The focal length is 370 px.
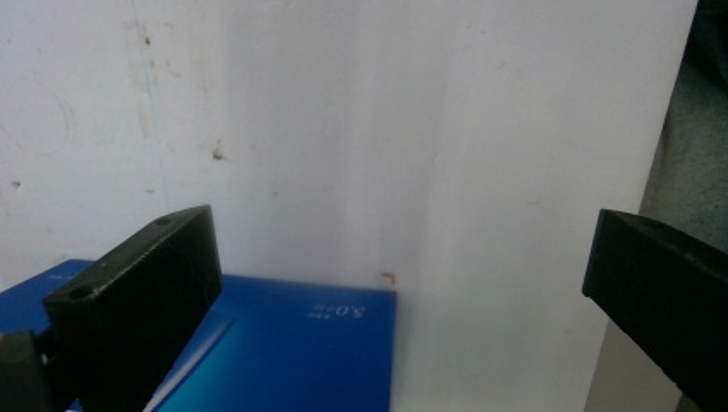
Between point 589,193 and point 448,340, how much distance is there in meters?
0.135

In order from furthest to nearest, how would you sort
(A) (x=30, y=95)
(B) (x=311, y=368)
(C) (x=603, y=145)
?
(A) (x=30, y=95) > (C) (x=603, y=145) > (B) (x=311, y=368)

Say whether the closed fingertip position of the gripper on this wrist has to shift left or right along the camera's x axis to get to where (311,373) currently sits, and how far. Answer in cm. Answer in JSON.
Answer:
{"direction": "left", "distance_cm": 3.5}

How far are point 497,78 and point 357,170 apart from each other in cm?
9.4

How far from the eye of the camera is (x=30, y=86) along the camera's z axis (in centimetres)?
23.4

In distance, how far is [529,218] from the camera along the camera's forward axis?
22.8 centimetres

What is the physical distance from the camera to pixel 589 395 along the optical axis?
0.895 feet

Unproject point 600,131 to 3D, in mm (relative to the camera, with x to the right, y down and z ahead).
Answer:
(132, -42, 207)

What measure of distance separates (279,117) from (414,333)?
17.3cm

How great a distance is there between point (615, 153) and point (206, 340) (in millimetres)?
250

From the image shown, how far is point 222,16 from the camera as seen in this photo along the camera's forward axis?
20.8 centimetres

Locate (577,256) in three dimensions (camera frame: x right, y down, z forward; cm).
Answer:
(13.4, 3.2, 23.3)

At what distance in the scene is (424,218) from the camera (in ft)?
0.772

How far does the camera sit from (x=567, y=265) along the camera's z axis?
0.236m

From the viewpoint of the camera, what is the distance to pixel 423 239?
0.240 m

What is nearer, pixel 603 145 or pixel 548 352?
pixel 603 145

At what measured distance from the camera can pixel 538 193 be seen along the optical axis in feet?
0.729

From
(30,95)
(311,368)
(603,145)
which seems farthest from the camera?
(30,95)

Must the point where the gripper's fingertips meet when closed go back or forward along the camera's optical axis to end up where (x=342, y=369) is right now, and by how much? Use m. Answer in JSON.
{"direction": "forward", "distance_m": 0.072}

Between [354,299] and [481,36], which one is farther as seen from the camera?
[354,299]

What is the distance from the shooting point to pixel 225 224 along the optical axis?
251 mm

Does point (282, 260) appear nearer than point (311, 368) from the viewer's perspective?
No

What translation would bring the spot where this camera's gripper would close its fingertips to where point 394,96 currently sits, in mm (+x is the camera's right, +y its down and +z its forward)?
(7, -70, 99)

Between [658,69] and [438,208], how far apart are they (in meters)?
0.136

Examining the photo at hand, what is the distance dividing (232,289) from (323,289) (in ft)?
0.198

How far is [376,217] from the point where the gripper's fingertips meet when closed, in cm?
12.5

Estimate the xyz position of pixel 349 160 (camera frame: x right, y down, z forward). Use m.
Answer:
(-0.009, -0.028, 0.228)
